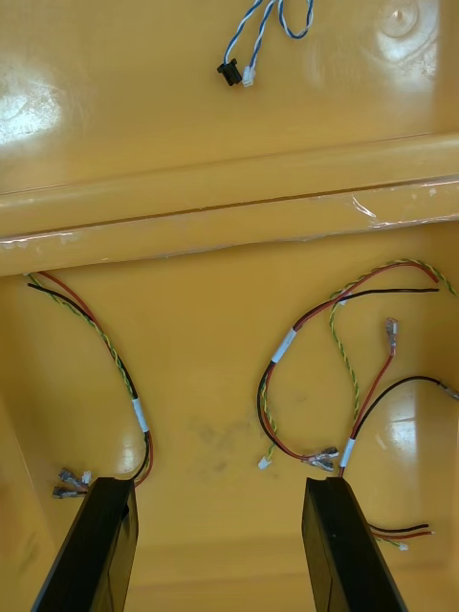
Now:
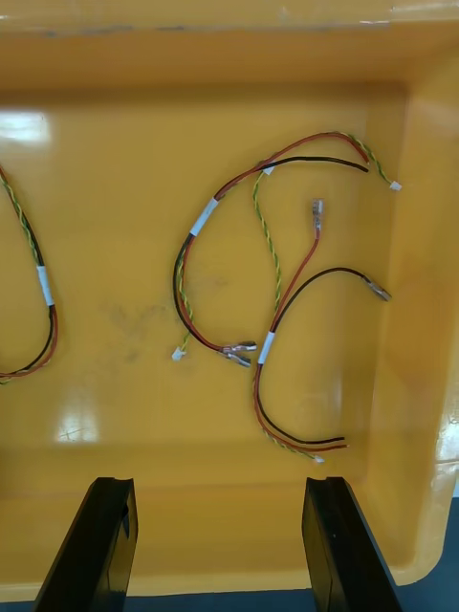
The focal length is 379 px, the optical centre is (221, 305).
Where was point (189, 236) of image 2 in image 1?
[271, 363]
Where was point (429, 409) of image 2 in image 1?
out of view
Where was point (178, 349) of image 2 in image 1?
[264, 459]
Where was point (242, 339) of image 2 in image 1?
[324, 447]
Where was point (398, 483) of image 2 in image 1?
out of view
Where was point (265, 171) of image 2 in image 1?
[340, 303]
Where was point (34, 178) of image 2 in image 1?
[127, 326]
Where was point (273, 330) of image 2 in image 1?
[354, 437]
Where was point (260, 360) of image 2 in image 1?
[342, 464]
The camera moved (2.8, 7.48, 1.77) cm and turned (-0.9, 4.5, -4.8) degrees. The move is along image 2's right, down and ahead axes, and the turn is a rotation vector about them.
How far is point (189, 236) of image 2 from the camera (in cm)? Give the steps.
In image 1: (271, 363)
Lens distortion: small
With the camera's turn undone = (271, 363) rotated by (0.9, -4.5, 4.8) degrees = (236, 359)
Shift in y = 359 - 236 = 123 px
Pixels from centre = 359 - 305 = 54 px
Depth = (focal length * move down - pixels from centre * move ahead) / shift = (379 * 7.48 - 54 * 1.77) / 123 = (2834.92 - 95.58) / 123 = 2739.34 / 123 = 22.3 cm
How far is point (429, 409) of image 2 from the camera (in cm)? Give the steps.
In image 1: out of view, so can't triangulate
Depth by eye ≈ 20.4 cm
